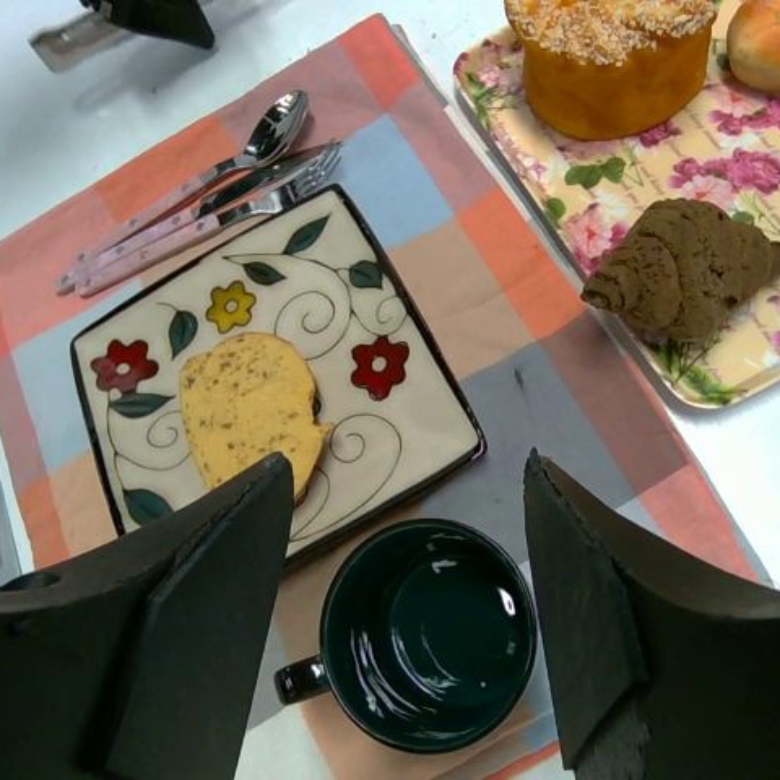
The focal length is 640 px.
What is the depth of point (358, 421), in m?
0.37
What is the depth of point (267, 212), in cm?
43.1
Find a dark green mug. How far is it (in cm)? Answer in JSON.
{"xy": [428, 632], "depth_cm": 31.4}
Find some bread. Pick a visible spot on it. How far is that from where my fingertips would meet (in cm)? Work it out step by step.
Where the fingertips would meet: at (407, 470), depth ≈ 14.9 cm
Bread: at (613, 65), depth ≈ 33.9 cm
Ahead = object depth - fingertip depth = 33.9 - 14.9 = 19.0 cm
Right of the fingertips ≈ 10.2 cm
Down from the fingertips ≈ -19.6 cm
Total distance = √(ahead² + right² + down²) = √(19.0² + 10.2² + (-19.6)²) = 29.1 cm
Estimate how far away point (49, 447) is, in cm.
41.6
